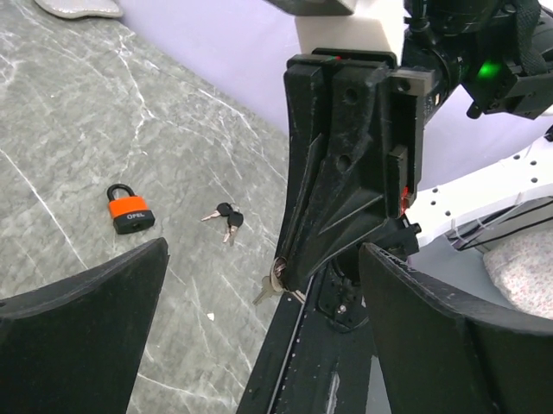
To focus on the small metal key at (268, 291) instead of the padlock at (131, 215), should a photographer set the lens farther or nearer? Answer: Nearer.
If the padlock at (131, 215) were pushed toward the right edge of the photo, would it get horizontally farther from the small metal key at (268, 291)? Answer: No.
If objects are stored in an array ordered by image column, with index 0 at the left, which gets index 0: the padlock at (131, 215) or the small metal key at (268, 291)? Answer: The padlock.
